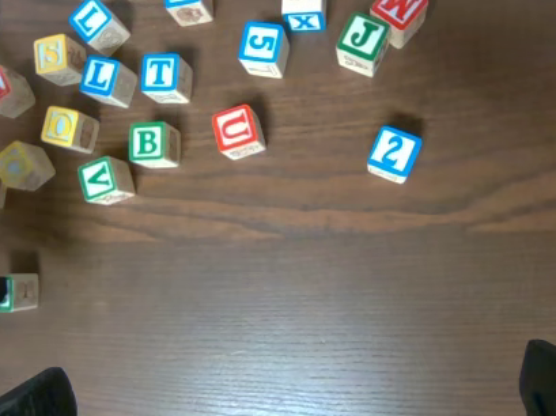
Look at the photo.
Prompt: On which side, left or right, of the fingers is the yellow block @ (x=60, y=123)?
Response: left

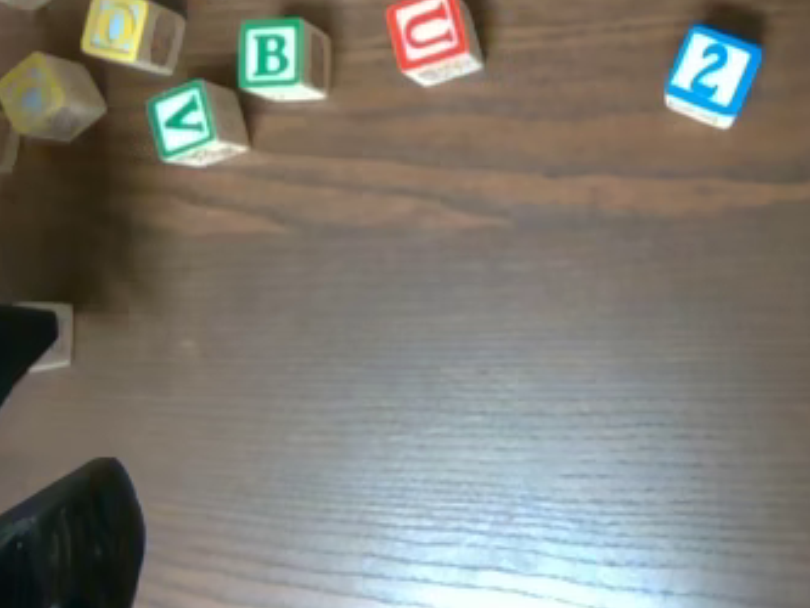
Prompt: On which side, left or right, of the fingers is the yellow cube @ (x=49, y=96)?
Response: left

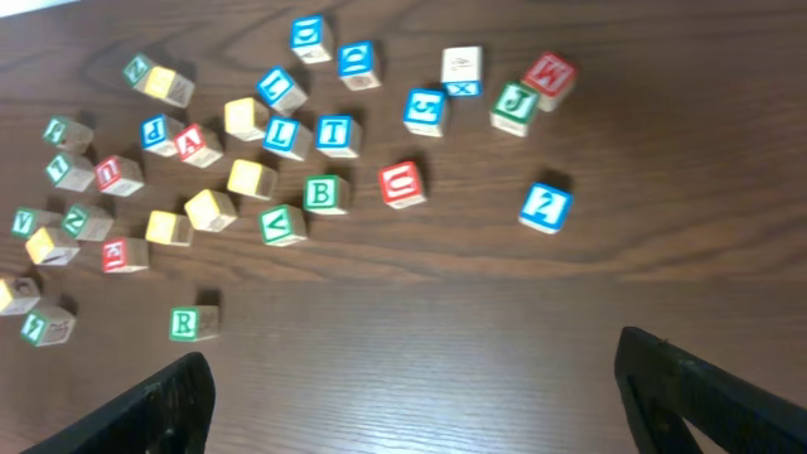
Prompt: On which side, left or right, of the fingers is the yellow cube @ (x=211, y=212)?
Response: left

